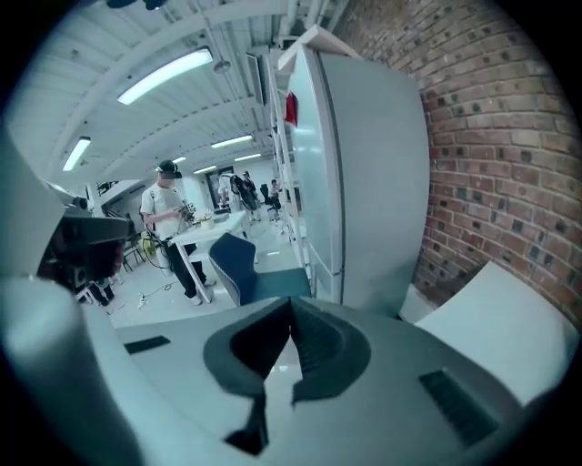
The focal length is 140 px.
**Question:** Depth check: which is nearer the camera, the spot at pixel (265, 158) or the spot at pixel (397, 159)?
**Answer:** the spot at pixel (397, 159)

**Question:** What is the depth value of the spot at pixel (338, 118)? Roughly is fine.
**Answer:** 0.34m

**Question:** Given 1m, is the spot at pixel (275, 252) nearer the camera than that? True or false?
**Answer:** false

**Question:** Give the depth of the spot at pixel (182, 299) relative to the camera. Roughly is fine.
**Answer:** 1.35m

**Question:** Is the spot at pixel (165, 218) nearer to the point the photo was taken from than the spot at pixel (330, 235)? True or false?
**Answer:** false

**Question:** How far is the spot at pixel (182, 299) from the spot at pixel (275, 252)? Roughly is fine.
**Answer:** 1.49m

